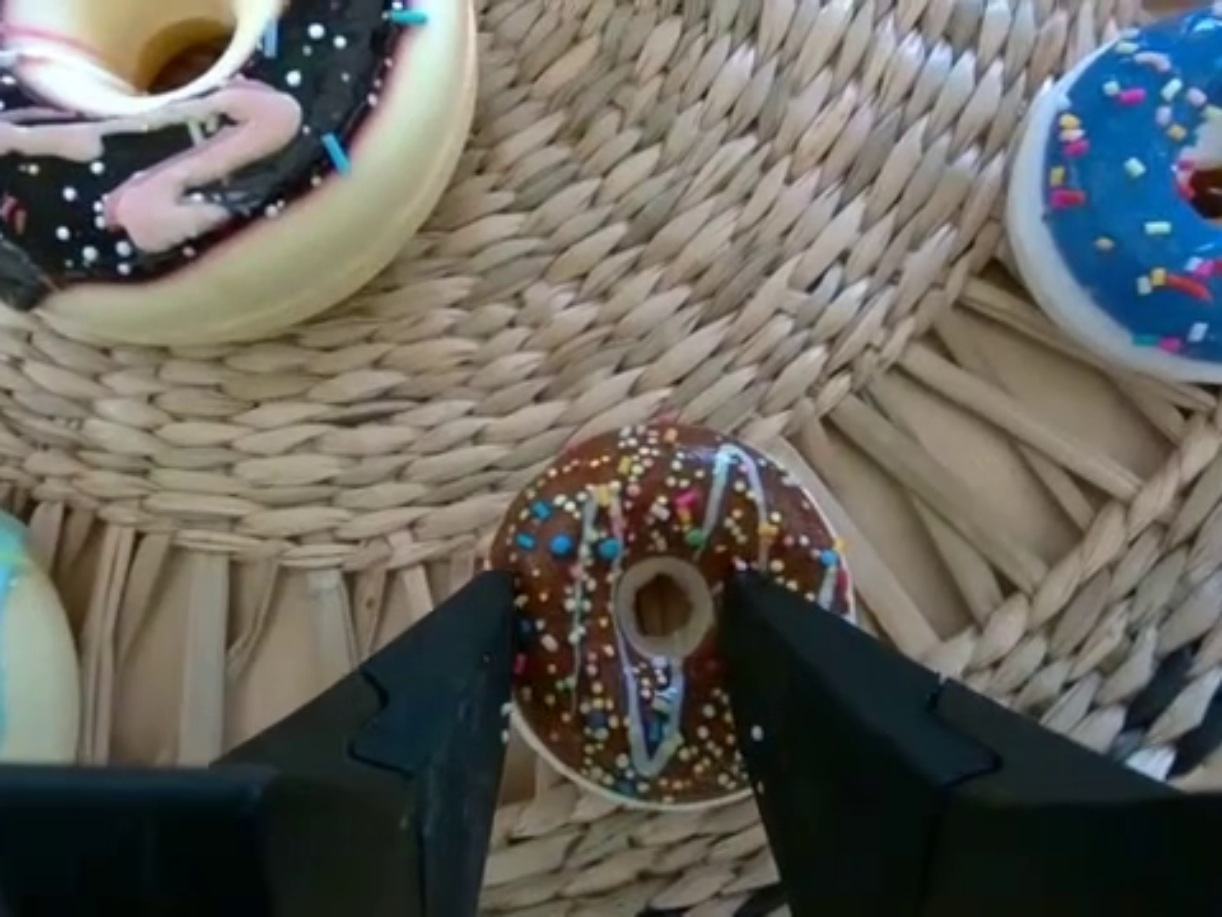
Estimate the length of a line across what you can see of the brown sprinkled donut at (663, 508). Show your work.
Actual span ≈ 4.7 cm
Edges: (558, 766), (749, 450)
Apparent span = √((749 − 558)² + (766 − 450)²) = 369 px
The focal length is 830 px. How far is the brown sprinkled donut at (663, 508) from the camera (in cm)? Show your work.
Depth = focal length × actual span ÷ apparent span = 830 × 4.7 ÷ 369 = 10.6 cm
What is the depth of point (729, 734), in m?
0.094
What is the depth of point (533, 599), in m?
0.102
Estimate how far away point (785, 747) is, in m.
0.076
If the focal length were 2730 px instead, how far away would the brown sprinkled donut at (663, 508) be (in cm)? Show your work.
Depth = focal length × actual span ÷ apparent span = 2730 × 4.7 ÷ 369 = 34.8 cm
